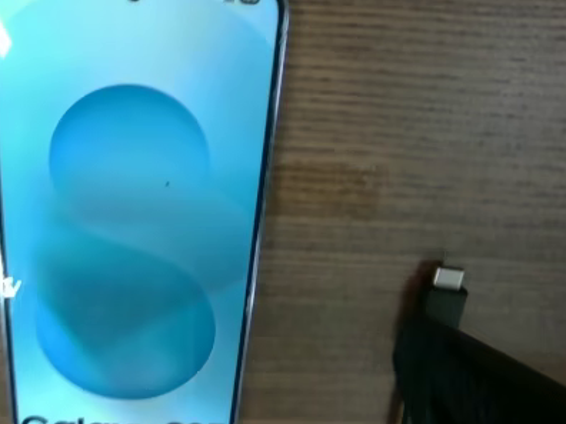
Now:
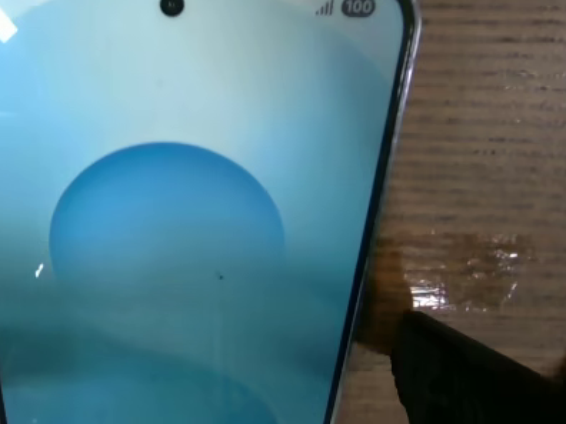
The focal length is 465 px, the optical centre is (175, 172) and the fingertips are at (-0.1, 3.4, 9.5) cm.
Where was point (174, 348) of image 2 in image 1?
[133, 241]
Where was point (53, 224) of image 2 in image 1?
[52, 141]
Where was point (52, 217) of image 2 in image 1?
[52, 136]
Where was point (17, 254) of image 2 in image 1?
[26, 164]
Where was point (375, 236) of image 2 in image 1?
[272, 158]
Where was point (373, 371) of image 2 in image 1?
[284, 273]
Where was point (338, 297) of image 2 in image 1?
[249, 202]
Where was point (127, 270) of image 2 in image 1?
[102, 177]
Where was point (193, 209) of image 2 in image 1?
[148, 132]
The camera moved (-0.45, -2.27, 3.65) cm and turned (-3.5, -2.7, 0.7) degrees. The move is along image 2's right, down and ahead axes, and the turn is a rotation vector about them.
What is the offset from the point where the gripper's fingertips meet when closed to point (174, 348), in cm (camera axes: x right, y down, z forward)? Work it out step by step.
Same point in image 1: (133, 241)
Lens distortion: small
Corrected for the turn = (133, 241) rotated by (3.5, 2.7, -0.7) degrees = (156, 212)
Disparity in y = 212 - 348 = -136 px
Pixels from centre = 212 - 172 = 40 px
Depth = (focal length * move down - pixels from centre * move ahead) / disparity = (465 * (-2.27) - 40 * 3.65) / (-136) = (-1055.55 - 146) / (-136) = -1201.55 / (-136) = 8.8 cm
Right of the camera = (x - centre x) * depth / focal length = (174 - 175) * 8.8 / 465 = 0.0 cm
Down from the camera = (y - centre y) * depth / focal length = (348 - 172) * 8.8 / 465 = 3.3 cm
Offset = (right, down, depth) - fingertips = (0.0, 3.3, 8.8) - (-0.1, 3.4, 9.5) = (0.1, -0.1, -0.7) cm
Is that point where the fingertips would close? yes
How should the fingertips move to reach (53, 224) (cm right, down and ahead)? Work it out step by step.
Same point in image 1: (52, 141)
Lens distortion: small
Corrected for the turn = (52, 141) rotated by (3.5, 2.7, -0.7) degrees = (74, 114)
Disparity in y = 114 - 224 = -110 px
Pixels from centre = 114 - 172 = -58 px
Depth = (focal length * move down - pixels from centre * move ahead) / disparity = (465 * (-2.27) - (-58) * 3.65) / (-110) = (-1055.55 - (-211.7)) / (-110) = -843.85 / (-110) = 7.7 cm
Right of the camera = (x - centre x) * depth / focal length = (53 - 175) * 7.7 / 465 = -2.0 cm
Down from the camera = (y - centre y) * depth / focal length = (224 - 172) * 7.7 / 465 = 0.9 cm
Offset = (right, down, depth) - fingertips = (-2.0, 0.9, 7.7) - (-0.1, 3.4, 9.5) = (-1.9, -2.5, -1.8) cm
Is that point where the fingertips would close? no
